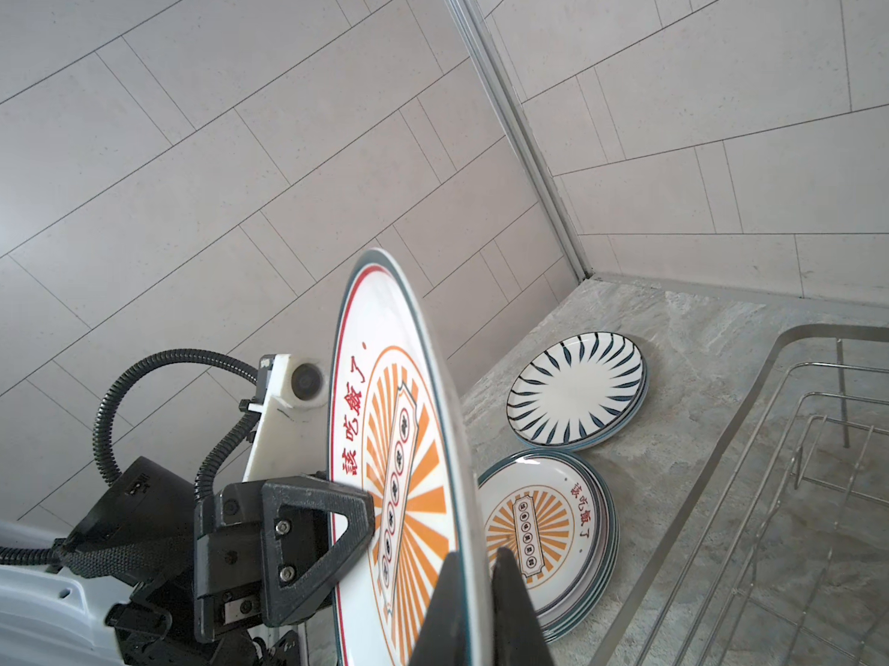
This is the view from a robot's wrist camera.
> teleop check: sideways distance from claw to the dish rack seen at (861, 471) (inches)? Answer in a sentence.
Relative to the jaws, the side-to-side position of the dish rack seen at (861, 471) is 13.0 inches to the right.
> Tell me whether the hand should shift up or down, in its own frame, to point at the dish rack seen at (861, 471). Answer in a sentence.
In the gripper's frame, pointing straight at the dish rack seen at (861, 471) requires the gripper to move down.
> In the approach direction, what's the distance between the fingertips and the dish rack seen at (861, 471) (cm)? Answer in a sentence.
The dish rack seen at (861, 471) lies ahead of the gripper tips, along the gripper axis, by 19.1 centimeters.
